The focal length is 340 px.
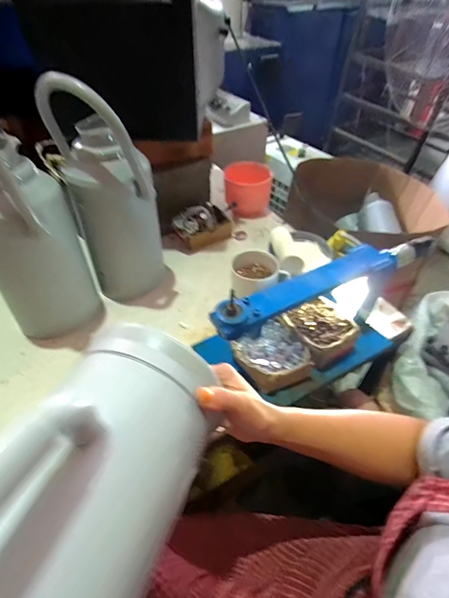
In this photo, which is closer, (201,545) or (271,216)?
(201,545)

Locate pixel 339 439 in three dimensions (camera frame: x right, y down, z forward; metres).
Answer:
(0.136, 0.167, 0.401)

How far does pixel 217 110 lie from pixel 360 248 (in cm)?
107.2

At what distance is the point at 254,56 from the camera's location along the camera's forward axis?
226.6 cm

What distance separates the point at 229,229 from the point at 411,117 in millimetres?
1782

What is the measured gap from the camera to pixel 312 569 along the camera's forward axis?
0.483 metres

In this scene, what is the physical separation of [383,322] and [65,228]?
683 mm

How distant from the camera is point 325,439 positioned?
39.7 centimetres

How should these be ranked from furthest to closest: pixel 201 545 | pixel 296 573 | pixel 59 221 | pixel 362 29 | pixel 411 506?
pixel 362 29, pixel 59 221, pixel 201 545, pixel 296 573, pixel 411 506

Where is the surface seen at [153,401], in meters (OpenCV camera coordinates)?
(-0.061, 0.087, 0.289)

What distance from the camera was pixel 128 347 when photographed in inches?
12.67

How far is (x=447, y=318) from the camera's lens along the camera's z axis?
2.846ft

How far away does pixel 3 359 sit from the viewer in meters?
0.663

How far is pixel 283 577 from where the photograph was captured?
47.6 cm

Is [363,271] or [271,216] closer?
[363,271]

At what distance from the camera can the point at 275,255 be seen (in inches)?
31.22

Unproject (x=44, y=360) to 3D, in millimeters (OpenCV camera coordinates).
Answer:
(-357, 122, 672)

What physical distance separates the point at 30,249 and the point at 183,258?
1.289ft

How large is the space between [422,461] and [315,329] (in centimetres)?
30.5

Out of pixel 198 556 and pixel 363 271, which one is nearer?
pixel 198 556

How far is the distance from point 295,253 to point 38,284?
1.748ft

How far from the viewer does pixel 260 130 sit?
1.411 meters

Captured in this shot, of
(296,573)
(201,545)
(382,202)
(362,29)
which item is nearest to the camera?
(296,573)
